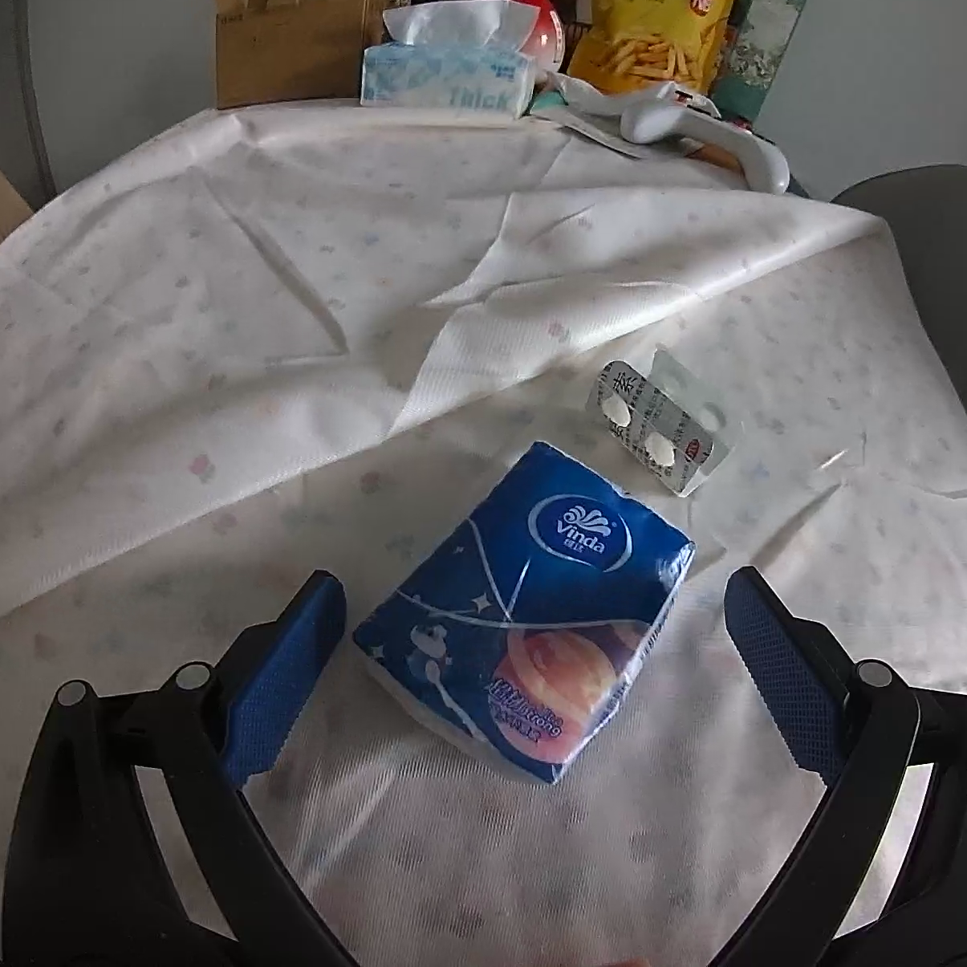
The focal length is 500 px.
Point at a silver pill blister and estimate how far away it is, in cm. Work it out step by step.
Pixel: (658, 426)
Opposite edges: (607, 364), (717, 467)
Size in pixels = √((717 − 607)² + (467 − 364)²) = 151 px
Real size ≈ 4.4 cm
Depth = focal length × real size ÷ size in pixels = 500 × 4.4 ÷ 151 = 14.6 cm
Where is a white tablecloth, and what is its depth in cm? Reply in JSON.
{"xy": [293, 342], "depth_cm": 16.2}
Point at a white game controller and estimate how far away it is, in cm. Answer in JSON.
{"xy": [694, 129], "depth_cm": 35.1}
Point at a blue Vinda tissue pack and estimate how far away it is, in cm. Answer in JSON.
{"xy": [526, 615], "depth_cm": 10.2}
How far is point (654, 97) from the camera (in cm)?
38.5
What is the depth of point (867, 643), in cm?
12.8
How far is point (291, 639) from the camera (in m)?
0.083
